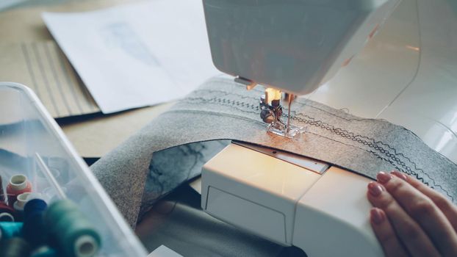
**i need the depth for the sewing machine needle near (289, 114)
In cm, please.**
74.5

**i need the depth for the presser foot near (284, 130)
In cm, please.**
76.1

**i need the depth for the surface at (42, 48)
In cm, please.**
106.3

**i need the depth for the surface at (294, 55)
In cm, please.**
67.6

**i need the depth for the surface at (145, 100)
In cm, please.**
98.6

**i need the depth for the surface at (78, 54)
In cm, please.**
105.5

